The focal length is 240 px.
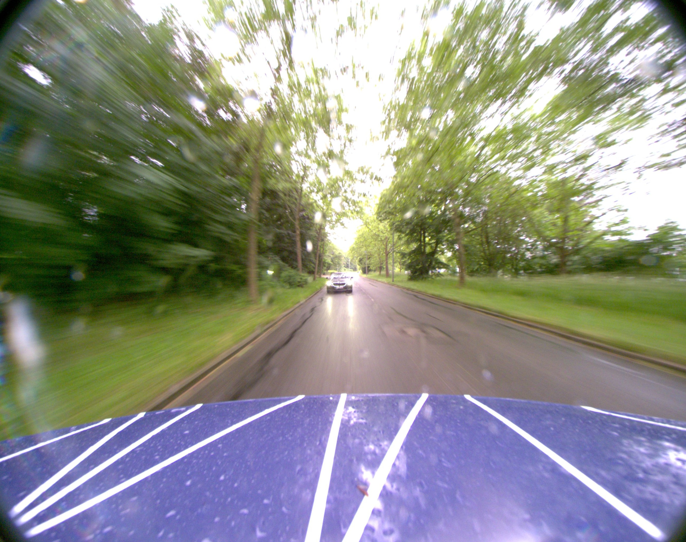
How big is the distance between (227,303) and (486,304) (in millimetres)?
10515

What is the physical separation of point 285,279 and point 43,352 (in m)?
14.7

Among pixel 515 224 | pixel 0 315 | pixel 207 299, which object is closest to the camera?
pixel 0 315

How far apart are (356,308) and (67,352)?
8311 millimetres

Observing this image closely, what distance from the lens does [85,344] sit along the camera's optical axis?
4600 mm

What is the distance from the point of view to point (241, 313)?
8.47m

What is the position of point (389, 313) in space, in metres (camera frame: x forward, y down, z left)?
(9.21, 1.51, -1.72)

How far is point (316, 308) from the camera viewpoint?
11.1 metres

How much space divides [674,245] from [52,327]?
105 feet

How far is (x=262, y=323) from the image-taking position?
7.22 meters

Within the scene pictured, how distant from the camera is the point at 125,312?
7201 mm

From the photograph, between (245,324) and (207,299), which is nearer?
(245,324)

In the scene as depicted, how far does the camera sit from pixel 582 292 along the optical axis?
8.71 m

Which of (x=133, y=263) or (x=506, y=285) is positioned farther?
(x=506, y=285)

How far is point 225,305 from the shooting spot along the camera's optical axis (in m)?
9.92

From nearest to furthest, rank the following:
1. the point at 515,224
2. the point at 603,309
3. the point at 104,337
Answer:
1. the point at 104,337
2. the point at 603,309
3. the point at 515,224

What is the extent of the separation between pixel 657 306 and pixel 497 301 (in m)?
4.43

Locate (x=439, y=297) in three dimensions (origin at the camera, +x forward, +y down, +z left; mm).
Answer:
(13195, 1285, -5195)

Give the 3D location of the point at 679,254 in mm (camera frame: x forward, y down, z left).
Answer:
(20086, -1625, -27966)

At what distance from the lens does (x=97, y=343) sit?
4.41m

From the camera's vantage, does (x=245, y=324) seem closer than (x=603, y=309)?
Yes

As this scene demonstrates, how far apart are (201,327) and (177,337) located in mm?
1035

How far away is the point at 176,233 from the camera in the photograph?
757cm
